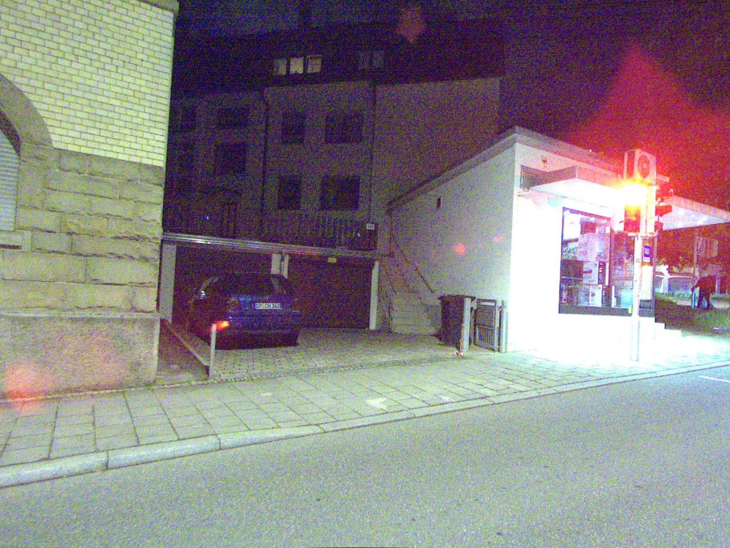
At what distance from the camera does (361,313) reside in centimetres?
1372

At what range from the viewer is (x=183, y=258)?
12.0 m

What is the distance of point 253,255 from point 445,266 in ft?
17.4

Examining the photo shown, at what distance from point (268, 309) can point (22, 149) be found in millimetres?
4268

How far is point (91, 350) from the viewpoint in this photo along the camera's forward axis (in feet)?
17.0

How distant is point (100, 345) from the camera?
5233 mm

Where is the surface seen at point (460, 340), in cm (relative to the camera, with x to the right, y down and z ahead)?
(177, 118, 832)

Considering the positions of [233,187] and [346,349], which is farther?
[233,187]

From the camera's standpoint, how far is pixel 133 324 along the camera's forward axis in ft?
17.7

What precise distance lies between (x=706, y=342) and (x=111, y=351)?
1232 cm

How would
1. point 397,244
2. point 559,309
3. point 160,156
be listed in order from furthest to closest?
1. point 397,244
2. point 559,309
3. point 160,156

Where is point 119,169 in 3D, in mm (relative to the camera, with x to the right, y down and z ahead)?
(-2961, -1213, 5398)

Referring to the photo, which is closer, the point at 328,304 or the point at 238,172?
the point at 328,304

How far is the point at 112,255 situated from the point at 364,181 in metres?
13.6

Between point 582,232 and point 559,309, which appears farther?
point 582,232

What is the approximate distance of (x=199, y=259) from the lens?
12102 mm

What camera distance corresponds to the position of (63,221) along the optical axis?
5.09 meters

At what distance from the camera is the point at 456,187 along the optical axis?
11.3 m

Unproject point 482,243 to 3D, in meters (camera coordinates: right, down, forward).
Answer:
(2.60, -0.64, 9.95)

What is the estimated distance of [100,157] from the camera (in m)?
5.28

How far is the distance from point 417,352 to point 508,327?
2.07 metres

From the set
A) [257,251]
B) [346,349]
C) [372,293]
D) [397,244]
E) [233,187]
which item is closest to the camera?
[346,349]

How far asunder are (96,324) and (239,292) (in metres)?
2.91
